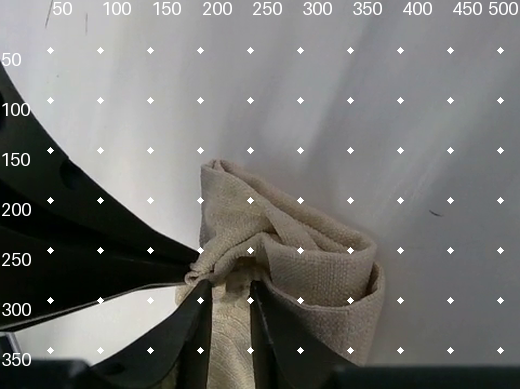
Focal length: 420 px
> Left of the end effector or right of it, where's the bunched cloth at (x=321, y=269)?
right
